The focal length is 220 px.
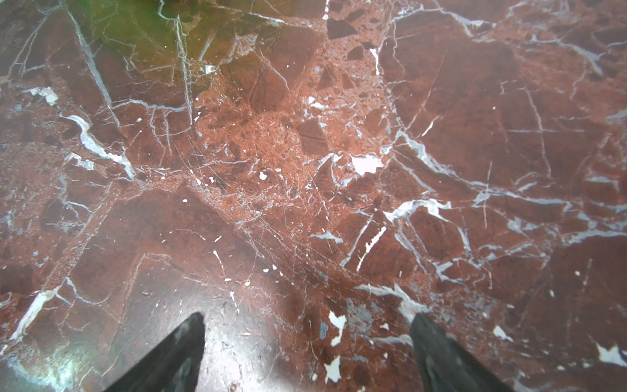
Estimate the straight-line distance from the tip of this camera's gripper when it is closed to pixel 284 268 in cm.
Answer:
5.6

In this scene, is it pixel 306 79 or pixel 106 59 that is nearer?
pixel 306 79

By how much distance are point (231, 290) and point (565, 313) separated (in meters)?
0.194

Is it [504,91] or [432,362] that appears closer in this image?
[432,362]

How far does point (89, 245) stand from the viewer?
0.176 meters

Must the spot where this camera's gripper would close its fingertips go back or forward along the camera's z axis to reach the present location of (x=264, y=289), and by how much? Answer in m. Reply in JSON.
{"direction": "forward", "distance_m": 0.052}

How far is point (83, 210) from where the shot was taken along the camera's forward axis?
0.612 feet

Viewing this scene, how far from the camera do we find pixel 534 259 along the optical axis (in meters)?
0.130

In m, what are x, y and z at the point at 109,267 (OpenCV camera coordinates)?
(-0.149, 0.050, 0.168)

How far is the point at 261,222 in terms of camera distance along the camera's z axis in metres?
0.161

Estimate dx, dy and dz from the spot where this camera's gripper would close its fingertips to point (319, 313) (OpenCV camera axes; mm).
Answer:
(10, 17, 44)

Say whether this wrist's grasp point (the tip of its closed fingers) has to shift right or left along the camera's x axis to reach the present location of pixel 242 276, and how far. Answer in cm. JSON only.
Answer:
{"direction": "left", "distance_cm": 4.2}

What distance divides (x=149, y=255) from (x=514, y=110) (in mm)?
284

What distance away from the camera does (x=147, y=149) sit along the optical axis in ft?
0.642

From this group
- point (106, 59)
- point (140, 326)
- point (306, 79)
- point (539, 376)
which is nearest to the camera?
point (539, 376)

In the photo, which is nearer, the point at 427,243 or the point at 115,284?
the point at 427,243

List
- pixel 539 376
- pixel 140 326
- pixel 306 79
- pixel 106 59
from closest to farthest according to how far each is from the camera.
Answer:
pixel 539 376 → pixel 140 326 → pixel 306 79 → pixel 106 59

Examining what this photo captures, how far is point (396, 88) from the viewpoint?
177 millimetres

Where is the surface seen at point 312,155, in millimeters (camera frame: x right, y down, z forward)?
(5, -31, 171)

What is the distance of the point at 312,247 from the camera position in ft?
0.493

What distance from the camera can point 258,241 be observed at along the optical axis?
0.515 feet

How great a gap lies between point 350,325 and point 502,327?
3.29 inches

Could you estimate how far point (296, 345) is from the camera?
134mm

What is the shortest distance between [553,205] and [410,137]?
3.66 inches

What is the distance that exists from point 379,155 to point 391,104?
0.043 metres

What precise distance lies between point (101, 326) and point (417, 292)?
21.5 cm

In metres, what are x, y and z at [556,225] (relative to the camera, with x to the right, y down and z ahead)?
(0.152, 0.016, 0.133)
